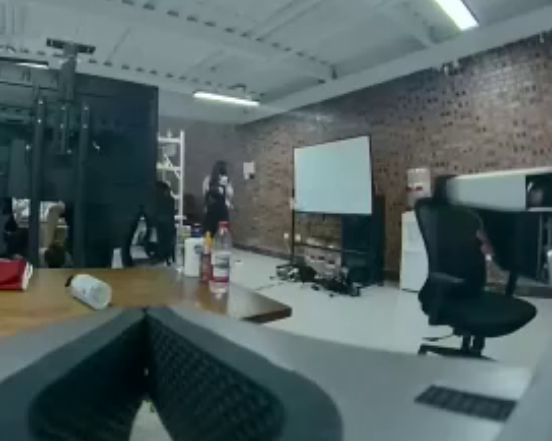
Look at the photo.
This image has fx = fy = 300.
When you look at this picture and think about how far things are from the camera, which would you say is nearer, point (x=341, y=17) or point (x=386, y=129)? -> Point (x=341, y=17)
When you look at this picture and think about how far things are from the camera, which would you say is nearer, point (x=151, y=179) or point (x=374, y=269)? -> Point (x=151, y=179)
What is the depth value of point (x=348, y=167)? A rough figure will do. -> 13 feet
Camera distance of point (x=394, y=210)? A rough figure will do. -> 14 feet
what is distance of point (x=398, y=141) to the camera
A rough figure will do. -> 14 feet
